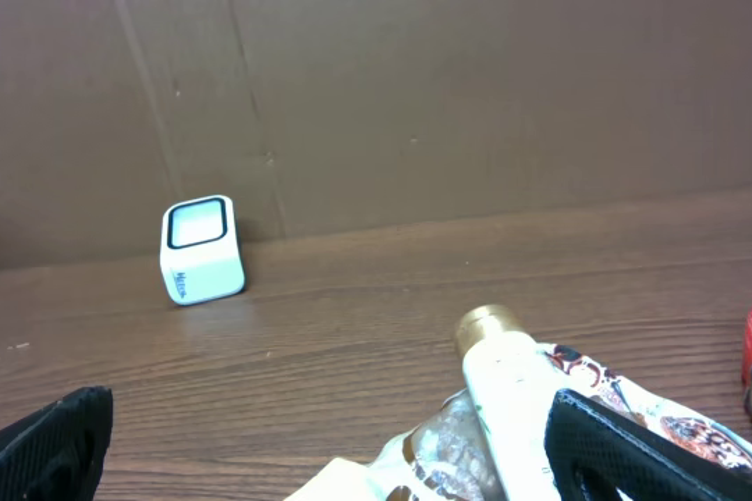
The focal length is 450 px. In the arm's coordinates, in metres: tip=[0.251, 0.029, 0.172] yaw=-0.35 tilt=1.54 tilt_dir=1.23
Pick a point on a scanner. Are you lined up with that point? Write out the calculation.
Scanner: pixel (204, 251)
Going straight down, the gripper lands: below the picture
Gap right in the picture: about -0.165 m
Gap up in the picture: about 0.386 m
Picture right, in the arm's axes = (cos(yaw), sin(yaw)) = (cos(-0.35), sin(-0.35)) = (0.939, -0.343)
Picture up, in the arm's axes = (-sin(yaw), cos(yaw)) = (0.343, 0.939)
Move = gap right * picture right + gap up * picture up = -0.165 * (0.939, -0.343) + 0.386 * (0.343, 0.939) = (-0.023, 0.419) m
Goal = tip + move = (0.251, 0.029) + (-0.023, 0.419) = (0.228, 0.448) m
Distance to move = sqrt((-0.023)^2 + 0.419^2) = 0.420 m
Lined up (within 0.02 m)? 0.420 >= 0.02, so no
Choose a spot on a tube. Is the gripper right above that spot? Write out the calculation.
Tube: pixel (513, 397)
Going straight down, the gripper lands: below the picture
Gap right in the picture: about 0.082 m
Gap up in the picture: about 0.117 m
Picture right, in the arm's axes = (cos(yaw), sin(yaw)) = (cos(-0.35), sin(-0.35)) = (0.939, -0.343)
Picture up, in the arm's axes = (-sin(yaw), cos(yaw)) = (0.343, 0.939)
Move = gap right * picture right + gap up * picture up = 0.082 * (0.939, -0.343) + 0.117 * (0.343, 0.939) = (0.117, 0.082) m
Goal = tip + move = (0.251, 0.029) + (0.117, 0.082) = (0.368, 0.111) m
Distance to move = sqrt(0.117^2 + 0.082^2) = 0.143 m
Lined up (within 0.02 m)? 0.143 >= 0.02, so no
